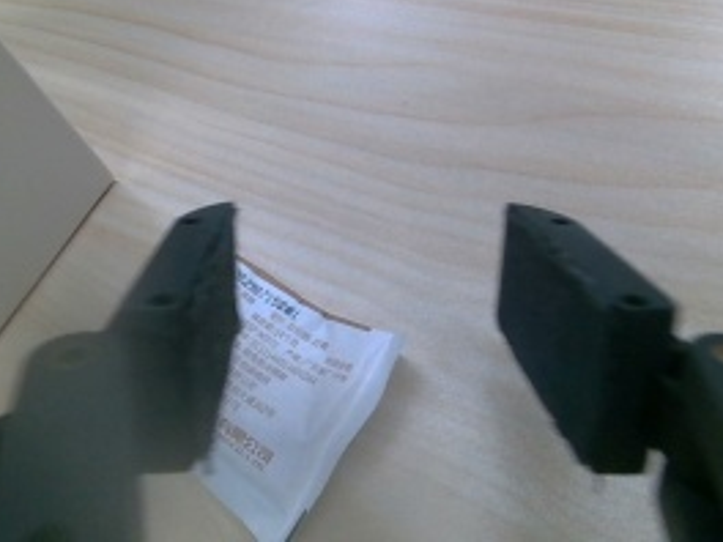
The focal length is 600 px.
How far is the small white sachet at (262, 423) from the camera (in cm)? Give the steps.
Real size ~ 4.5 cm
Edge pixels: (225, 499), (318, 310)
Size in pixels = sqrt((318 - 225)**2 + (499 - 310)**2) = 211 px
Distance = focal length * real size / size in pixels = 600 * 4.5 / 211 = 12.8 cm
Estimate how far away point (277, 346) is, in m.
0.138
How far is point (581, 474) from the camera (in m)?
0.114
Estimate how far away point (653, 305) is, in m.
0.068
